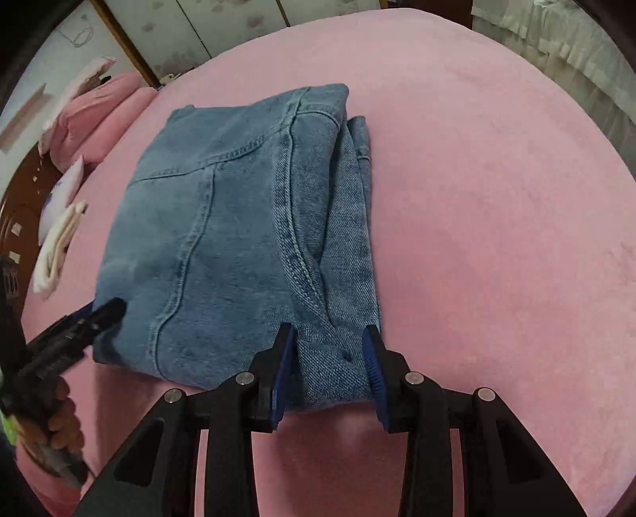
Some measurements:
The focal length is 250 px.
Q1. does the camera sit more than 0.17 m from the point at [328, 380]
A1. Nope

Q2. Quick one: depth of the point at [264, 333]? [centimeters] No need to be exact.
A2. 11

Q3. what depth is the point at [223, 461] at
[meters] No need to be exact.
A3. 0.04

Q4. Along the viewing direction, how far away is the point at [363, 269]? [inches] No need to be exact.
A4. 5

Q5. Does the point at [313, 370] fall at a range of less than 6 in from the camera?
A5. Yep

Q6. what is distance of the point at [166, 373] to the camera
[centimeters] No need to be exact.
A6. 11

